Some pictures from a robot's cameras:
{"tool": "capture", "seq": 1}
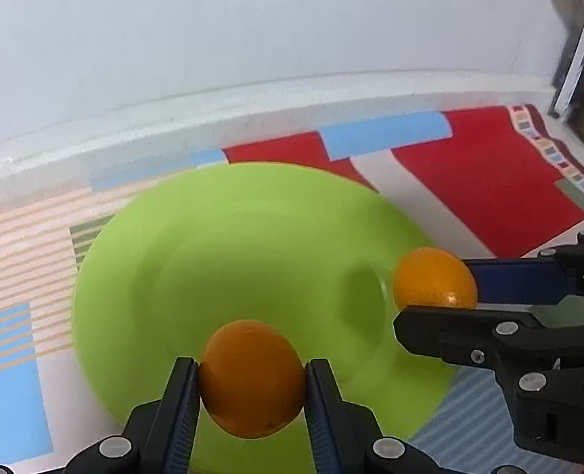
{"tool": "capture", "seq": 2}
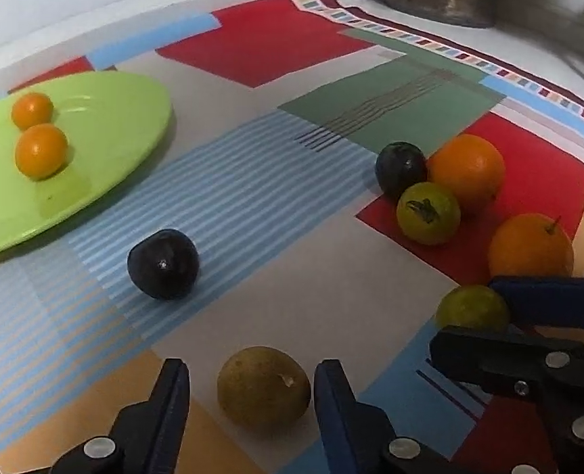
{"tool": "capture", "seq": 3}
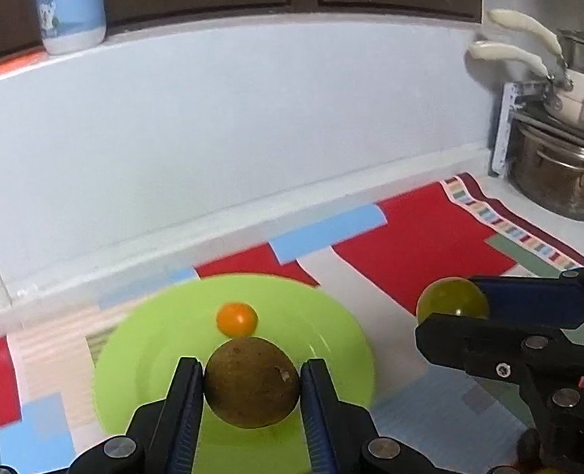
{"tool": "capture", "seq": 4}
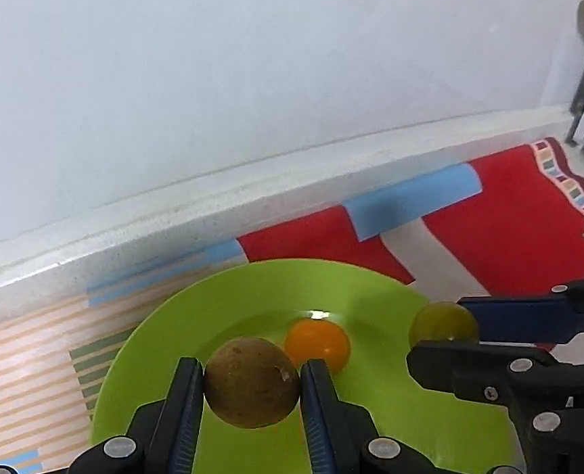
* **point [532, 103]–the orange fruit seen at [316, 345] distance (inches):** 16.2
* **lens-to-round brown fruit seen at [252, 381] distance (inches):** 4.0
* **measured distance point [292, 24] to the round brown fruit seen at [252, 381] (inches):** 7.6
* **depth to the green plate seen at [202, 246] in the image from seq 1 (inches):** 10.0
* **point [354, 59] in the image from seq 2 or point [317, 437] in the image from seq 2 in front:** point [317, 437] in the image from seq 2
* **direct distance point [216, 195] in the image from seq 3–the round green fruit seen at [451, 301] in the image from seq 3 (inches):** 12.3
